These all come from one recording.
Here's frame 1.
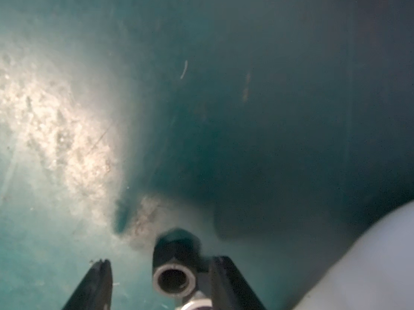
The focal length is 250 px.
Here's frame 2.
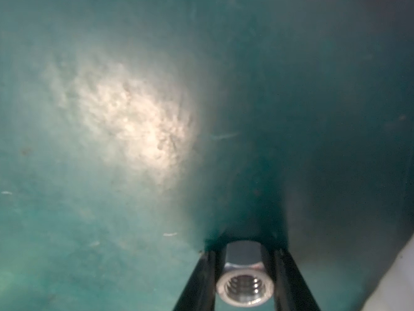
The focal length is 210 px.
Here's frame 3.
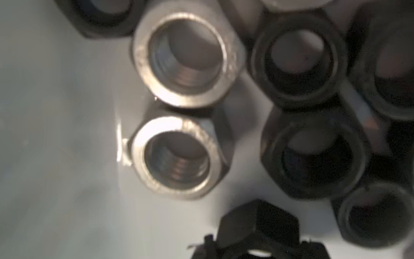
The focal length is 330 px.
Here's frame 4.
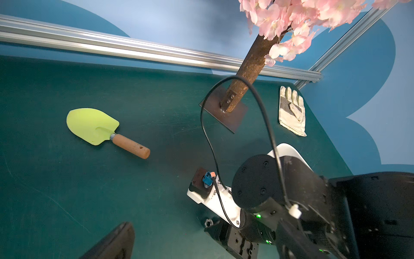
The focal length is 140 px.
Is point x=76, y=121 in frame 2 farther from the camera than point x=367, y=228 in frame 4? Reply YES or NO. NO
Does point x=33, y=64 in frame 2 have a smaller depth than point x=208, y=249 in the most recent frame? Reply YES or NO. YES
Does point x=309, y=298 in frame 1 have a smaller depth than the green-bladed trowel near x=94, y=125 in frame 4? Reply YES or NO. YES
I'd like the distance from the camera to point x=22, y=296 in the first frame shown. 10.5 cm
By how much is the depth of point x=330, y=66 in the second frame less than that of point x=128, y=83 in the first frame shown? 2.4 cm
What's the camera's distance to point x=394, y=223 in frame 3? 8.4 cm
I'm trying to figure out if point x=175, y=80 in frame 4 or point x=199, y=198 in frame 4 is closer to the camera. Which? point x=199, y=198 in frame 4
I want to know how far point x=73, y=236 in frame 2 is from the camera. 9.8 cm
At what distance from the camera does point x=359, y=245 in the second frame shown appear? 8.0 cm
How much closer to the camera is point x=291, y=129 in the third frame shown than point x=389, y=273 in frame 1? 2.4 cm
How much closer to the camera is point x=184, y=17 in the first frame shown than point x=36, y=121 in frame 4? 20.5 cm
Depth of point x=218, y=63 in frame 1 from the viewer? 8.4 cm
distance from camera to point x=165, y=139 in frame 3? 9.2 cm
